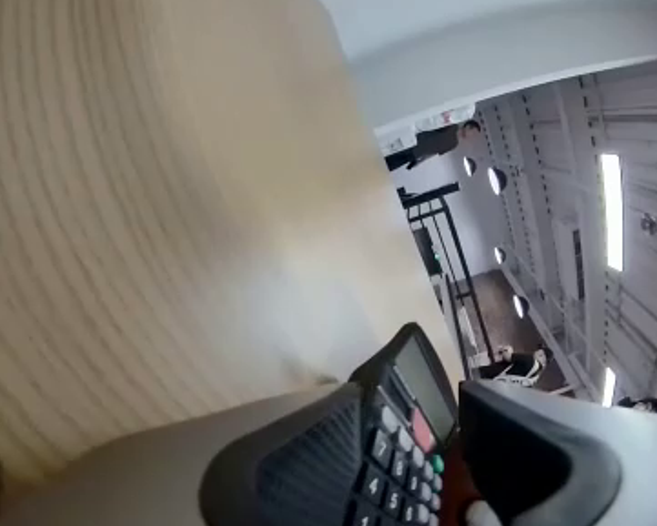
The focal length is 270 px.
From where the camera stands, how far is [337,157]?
276 millimetres

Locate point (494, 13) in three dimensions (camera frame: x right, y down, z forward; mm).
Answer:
(513, -884, 610)

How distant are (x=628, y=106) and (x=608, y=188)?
0.943 meters

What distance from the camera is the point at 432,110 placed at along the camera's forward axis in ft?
3.236

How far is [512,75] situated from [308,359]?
1232 millimetres

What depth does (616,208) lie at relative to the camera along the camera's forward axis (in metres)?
1.517

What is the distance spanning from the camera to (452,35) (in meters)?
0.763

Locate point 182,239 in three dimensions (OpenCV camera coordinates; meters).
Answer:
(-0.051, -0.008, 0.093)

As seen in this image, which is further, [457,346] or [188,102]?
[457,346]

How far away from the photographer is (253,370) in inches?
4.11

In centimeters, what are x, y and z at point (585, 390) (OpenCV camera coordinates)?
(419.7, 234.0, 309.7)

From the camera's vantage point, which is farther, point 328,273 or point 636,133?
point 636,133

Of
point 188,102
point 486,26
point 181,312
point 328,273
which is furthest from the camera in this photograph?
point 486,26

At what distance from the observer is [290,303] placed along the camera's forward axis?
140 mm

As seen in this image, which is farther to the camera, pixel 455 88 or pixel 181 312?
pixel 455 88

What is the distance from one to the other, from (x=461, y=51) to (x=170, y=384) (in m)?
1.230

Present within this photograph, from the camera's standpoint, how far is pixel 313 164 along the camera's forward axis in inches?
8.46

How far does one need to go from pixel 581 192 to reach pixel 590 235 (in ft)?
2.232

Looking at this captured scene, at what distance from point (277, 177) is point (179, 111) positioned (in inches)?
2.70

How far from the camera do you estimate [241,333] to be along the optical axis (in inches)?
4.13

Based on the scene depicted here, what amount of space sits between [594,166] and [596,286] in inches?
74.02

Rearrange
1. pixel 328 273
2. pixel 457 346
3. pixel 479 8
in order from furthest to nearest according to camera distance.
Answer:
pixel 457 346
pixel 479 8
pixel 328 273

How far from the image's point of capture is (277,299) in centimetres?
13.2
